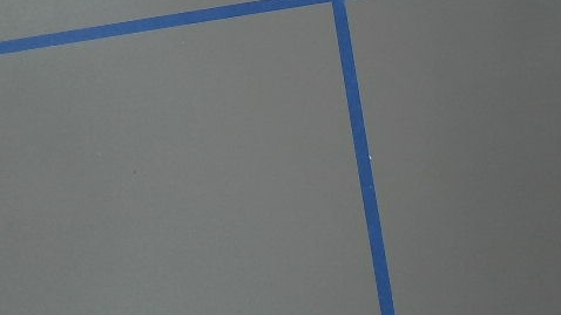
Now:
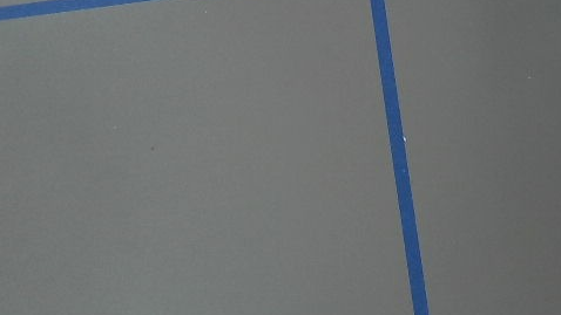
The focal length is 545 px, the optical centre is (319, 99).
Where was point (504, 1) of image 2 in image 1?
[460, 26]
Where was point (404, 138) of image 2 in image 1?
[370, 157]
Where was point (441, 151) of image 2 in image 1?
[405, 168]
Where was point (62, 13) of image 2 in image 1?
[50, 47]
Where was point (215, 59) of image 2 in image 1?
[192, 86]
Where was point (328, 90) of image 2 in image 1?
[298, 113]
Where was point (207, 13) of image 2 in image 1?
[184, 44]
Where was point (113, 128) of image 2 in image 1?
[98, 153]
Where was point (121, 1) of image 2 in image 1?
[104, 35]
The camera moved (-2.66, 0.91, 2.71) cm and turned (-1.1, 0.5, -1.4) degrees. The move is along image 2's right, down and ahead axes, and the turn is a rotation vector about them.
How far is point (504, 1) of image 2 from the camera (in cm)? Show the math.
In image 1: (460, 26)
Lens distortion: small
Without the rotation = (460, 26) rotated by (1.1, -0.5, 1.4) degrees = (457, 19)
Disparity in x = 457 − 504 = -47 px
Pixels from centre = 457 − 319 = 138 px
Depth = (focal length × move right − pixels from centre × move ahead) / disparity = (545 × (-2.66) − 138 × 2.71) / (-47) = (-1449.7 − 373.98) / (-47) = -1823.68 / (-47) = 38.8 cm
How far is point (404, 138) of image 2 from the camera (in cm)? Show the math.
In image 1: (370, 157)
Lens distortion: small
Without the rotation = (370, 157) rotated by (1.1, -0.5, 1.4) degrees = (364, 148)
Disparity in x = 364 − 404 = -40 px
Pixels from centre = 364 − 319 = 45 px
Depth = (focal length × move right − pixels from centre × move ahead) / disparity = (545 × (-2.66) − 45 × 2.71) / (-40) = (-1449.7 − 121.95) / (-40) = -1571.65 / (-40) = 39.3 cm
